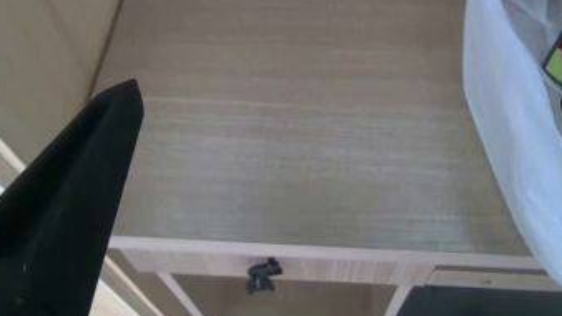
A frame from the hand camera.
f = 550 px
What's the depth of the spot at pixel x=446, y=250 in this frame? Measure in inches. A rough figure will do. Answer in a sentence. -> The range from the camera to the spot at pixel x=446, y=250 is 16 inches.
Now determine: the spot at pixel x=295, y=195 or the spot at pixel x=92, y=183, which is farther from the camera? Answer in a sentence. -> In this photo, of the spot at pixel x=295, y=195 and the spot at pixel x=92, y=183, the more distant one is the spot at pixel x=295, y=195.
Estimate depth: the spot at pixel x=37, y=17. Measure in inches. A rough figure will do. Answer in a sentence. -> From where the picture was taken, the spot at pixel x=37, y=17 is about 16 inches away.
